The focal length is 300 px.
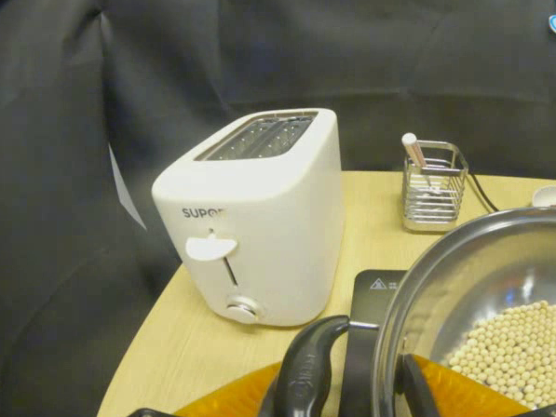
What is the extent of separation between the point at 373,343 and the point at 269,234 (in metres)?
0.120

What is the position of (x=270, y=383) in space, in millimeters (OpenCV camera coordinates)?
(-8, 83, 107)

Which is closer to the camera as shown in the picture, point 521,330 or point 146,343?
point 521,330

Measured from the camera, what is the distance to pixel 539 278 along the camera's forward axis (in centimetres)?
16.1

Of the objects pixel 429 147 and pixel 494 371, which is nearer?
pixel 494 371

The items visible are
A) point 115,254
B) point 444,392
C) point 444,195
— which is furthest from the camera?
point 115,254

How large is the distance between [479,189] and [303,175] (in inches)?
15.96

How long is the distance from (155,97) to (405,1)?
1.763 feet

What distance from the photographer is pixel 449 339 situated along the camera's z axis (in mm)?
158

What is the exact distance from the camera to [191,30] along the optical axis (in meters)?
0.481

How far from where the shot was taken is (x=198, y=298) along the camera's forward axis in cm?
33.0

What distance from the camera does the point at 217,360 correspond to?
25.2 centimetres

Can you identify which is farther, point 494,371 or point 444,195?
point 444,195

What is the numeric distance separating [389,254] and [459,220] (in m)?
0.144

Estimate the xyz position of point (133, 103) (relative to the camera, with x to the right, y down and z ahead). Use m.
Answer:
(-0.344, -0.263, 0.585)

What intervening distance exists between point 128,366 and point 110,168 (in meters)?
0.489

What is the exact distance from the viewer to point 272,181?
7.39 inches

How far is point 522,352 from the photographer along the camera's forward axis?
13.0cm

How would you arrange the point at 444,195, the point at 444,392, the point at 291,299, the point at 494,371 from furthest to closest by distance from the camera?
the point at 444,195, the point at 291,299, the point at 494,371, the point at 444,392

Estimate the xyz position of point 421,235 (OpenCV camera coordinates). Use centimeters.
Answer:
(19.6, 4.3, 37.4)

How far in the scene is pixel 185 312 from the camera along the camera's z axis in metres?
0.313

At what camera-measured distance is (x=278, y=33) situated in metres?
0.462

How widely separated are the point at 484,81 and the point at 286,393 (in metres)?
0.613
